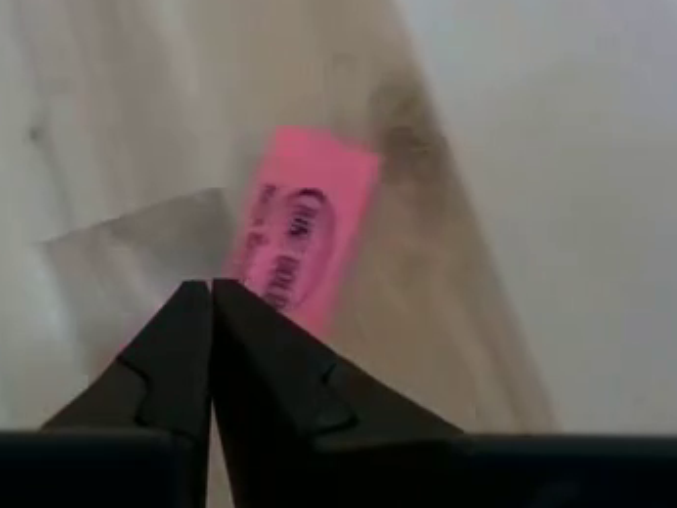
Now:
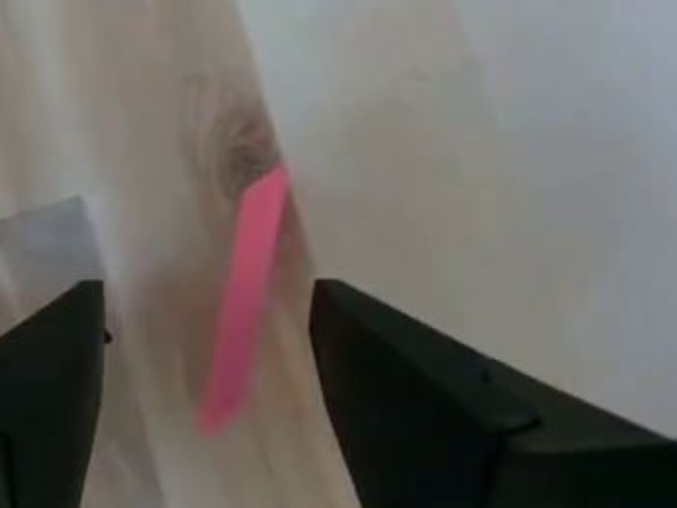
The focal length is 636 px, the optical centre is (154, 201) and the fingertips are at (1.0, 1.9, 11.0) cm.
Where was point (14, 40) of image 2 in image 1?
[142, 29]
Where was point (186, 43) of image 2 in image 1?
[331, 22]
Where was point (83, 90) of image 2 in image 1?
[217, 76]
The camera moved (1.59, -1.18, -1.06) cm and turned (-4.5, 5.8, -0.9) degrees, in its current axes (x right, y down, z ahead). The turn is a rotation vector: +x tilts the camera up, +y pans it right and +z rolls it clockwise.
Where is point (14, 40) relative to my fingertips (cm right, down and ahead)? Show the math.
Same point in image 1: (142, 29)
Lens distortion: small
Corrected for the turn = (142, 29) rotated by (4.5, -5.8, 0.9) degrees = (79, -28)
Disparity in y = -28 - 40 = -68 px
Pixels from centre = -28 - 201 = -229 px
Depth = (focal length * move down - pixels from centre * move ahead) / disparity = (636 * (-1.18) - (-229) * (-1.06)) / (-68) = (-750.48 - 242.74) / (-68) = -993.22 / (-68) = 14.6 cm
Right of the camera = (x - centre x) * depth / focal length = (14 - 154) * 14.6 / 636 = -3.2 cm
Down from the camera = (y - centre y) * depth / focal length = (40 - 201) * 14.6 / 636 = -3.7 cm
From the fingertips = (right, down, depth) - fingertips = (-3.2, -3.7, 14.6) - (1.0, 1.9, 11.0) = (-4.2, -5.6, 3.6) cm
If I closed now, would that point be between the fingertips? no
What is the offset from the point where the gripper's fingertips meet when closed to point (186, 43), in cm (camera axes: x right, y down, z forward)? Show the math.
Same point in image 1: (331, 22)
Lens distortion: small
Corrected for the turn = (331, 22) rotated by (4.5, -5.8, 0.9) degrees = (270, -26)
Disparity in x = 270 - 186 = 84 px
Pixels from centre = 270 - 154 = 116 px
Depth = (focal length * move right - pixels from centre * move ahead) / disparity = (636 * 1.59 - 116 * (-1.06)) / 84 = (1011.24 - (-122.96)) / 84 = 1134.2 / 84 = 13.5 cm
Right of the camera = (x - centre x) * depth / focal length = (186 - 154) * 13.5 / 636 = 0.7 cm
Down from the camera = (y - centre y) * depth / focal length = (43 - 201) * 13.5 / 636 = -3.4 cm
From the fingertips = (right, down, depth) - fingertips = (0.7, -3.4, 13.5) - (1.0, 1.9, 11.0) = (-0.3, -5.3, 2.5) cm
If I closed now, would that point be between the fingertips? no
